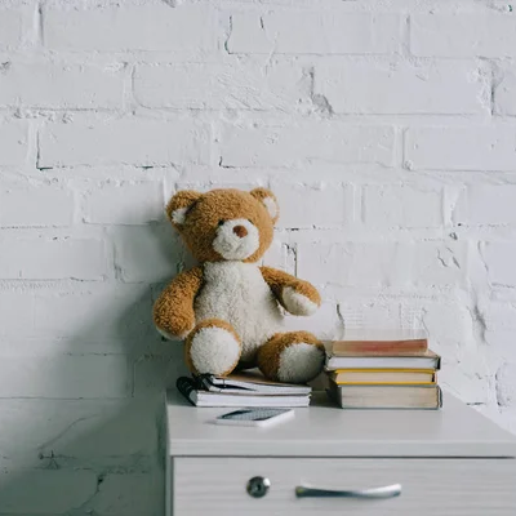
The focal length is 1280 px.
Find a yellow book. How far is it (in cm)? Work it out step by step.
Pixel: (383, 377)
Opposite edges: (330, 377), (436, 377)
Span in pixels = 436 - 330 = 106 px
Actual span: about 14.0 cm
Depth = focal length * actual span / span in pixels = 1280 * 14.0 / 106 = 169.1 cm
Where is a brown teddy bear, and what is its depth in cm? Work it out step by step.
Pixel: (236, 289)
Opposite edges: (200, 194), (270, 377)
Span in pixels = sqrt((270 - 200)^2 + (377 - 194)^2) = 196 px
Actual span: about 27.4 cm
Depth = focal length * actual span / span in pixels = 1280 * 27.4 / 196 = 178.9 cm
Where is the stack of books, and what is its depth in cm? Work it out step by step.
Pixel: (243, 391)
Opposite edges: (177, 387), (310, 395)
Span in pixels = sqrt((310 - 177)^2 + (395 - 387)^2) = 133 px
Actual span: about 17.6 cm
Depth = focal length * actual span / span in pixels = 1280 * 17.6 / 133 = 169.4 cm
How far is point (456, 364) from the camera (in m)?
1.88
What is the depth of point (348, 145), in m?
1.87
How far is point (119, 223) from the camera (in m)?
1.87
